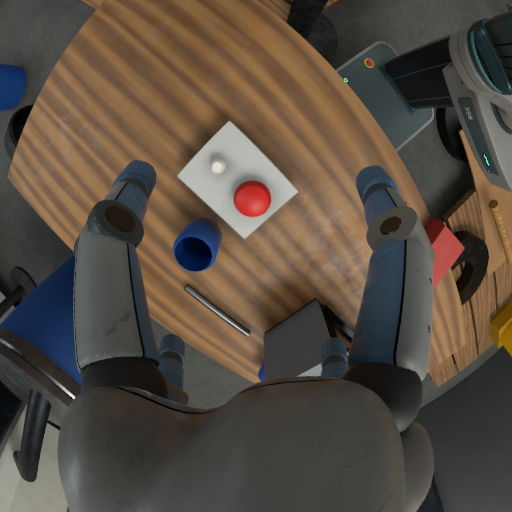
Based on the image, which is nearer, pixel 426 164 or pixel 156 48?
pixel 156 48

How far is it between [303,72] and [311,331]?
55.1cm

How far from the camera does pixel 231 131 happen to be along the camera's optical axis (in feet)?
1.248

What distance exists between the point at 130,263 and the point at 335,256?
53.8 centimetres

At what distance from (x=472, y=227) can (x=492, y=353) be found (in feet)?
9.455

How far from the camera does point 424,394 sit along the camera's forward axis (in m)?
2.426

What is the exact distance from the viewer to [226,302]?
0.616m

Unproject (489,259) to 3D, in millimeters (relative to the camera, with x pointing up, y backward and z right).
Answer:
(-26, -1221, 1753)

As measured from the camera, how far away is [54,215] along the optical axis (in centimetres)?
49.9

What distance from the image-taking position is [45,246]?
4.598ft

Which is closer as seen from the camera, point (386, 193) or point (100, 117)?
point (386, 193)

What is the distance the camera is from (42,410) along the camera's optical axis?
1.988 ft

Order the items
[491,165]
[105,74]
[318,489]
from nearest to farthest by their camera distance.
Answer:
[318,489] → [491,165] → [105,74]

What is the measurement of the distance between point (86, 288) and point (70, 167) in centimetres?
60.9

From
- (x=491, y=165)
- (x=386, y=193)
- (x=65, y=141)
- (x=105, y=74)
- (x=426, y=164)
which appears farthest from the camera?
(x=426, y=164)

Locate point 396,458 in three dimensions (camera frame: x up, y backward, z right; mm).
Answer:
(-31, -24, 22)

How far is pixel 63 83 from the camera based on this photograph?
13.46 inches

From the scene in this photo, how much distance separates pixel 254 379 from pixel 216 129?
2.530 feet

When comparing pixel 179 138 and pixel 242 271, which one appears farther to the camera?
pixel 242 271

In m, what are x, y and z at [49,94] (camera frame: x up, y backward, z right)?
(0.401, -0.348, -0.513)

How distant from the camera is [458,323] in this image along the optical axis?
68.6 centimetres

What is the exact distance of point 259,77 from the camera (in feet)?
1.236

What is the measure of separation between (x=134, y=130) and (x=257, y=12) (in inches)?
13.96
